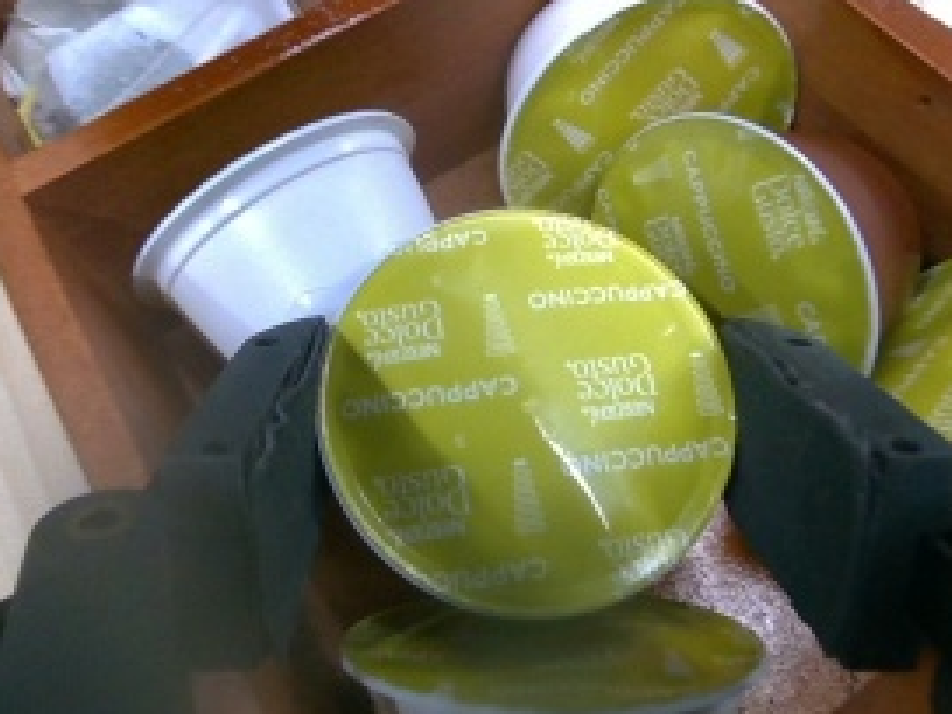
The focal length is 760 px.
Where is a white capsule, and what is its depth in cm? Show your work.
Pixel: (288, 239)
Endpoints: (194, 322), (404, 120)
Span in pixels = √((404 - 194)² + (322 - 120)²) = 291 px
Real span ≈ 4.5 cm
Depth = focal length × real span / span in pixels = 760 × 4.5 / 291 = 11.8 cm
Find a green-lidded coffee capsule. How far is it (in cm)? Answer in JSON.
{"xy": [526, 411], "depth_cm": 8.3}
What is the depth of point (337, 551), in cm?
11.3
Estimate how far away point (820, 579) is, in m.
0.074
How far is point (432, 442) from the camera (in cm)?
8.3
